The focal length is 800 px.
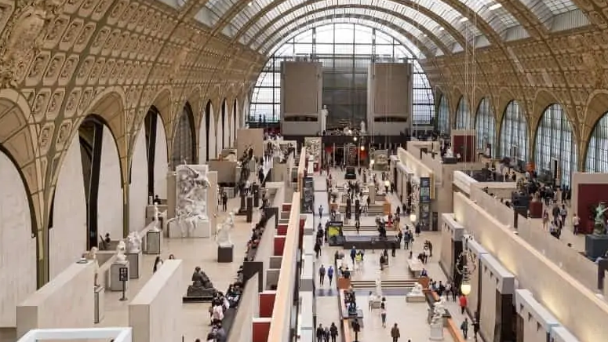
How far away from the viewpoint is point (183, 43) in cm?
4004

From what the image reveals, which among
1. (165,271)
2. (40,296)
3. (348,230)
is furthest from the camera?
(348,230)

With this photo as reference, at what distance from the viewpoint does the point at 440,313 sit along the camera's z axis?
31.5 meters

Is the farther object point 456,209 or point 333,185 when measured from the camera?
point 333,185

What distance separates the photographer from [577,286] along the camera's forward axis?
72.4 feet

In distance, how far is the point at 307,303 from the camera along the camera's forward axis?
87.3 feet

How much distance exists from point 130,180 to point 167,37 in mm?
6891

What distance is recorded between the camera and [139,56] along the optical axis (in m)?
32.9

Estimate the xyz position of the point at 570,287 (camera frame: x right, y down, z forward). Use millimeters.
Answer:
(7578, 3315, 22461)

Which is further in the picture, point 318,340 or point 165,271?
point 318,340

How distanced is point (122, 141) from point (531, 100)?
34.8 metres

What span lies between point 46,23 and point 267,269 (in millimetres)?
10924

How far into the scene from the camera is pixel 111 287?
1020 inches

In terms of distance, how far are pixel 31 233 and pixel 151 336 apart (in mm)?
15380

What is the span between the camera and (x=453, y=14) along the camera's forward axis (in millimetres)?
63796

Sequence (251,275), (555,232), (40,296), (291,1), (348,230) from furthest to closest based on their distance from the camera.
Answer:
(291,1)
(348,230)
(555,232)
(251,275)
(40,296)

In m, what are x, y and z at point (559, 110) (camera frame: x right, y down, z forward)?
(18.13, -4.25, 55.80)

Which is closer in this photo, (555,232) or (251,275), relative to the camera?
(251,275)

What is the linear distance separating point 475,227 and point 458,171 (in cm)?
1033

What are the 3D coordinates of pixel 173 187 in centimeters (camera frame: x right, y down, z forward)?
(-551, 68, 3440)

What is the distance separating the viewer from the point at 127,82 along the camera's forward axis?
33.3m

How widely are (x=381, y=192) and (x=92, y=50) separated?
42.1 m

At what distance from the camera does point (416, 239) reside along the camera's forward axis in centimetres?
4894
